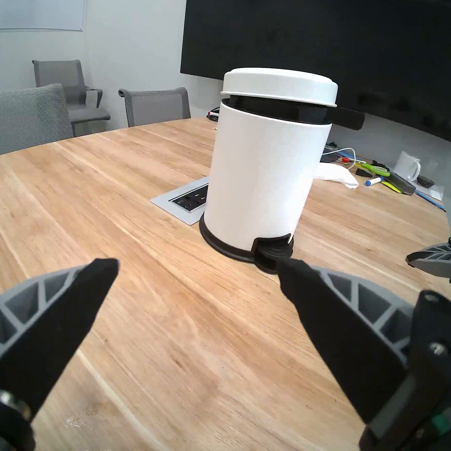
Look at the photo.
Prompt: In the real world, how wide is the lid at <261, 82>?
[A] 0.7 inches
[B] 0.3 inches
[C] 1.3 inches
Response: C

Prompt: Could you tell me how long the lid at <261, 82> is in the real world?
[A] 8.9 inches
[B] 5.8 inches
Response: B

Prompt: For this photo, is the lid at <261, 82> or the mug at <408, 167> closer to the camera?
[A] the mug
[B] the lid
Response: B

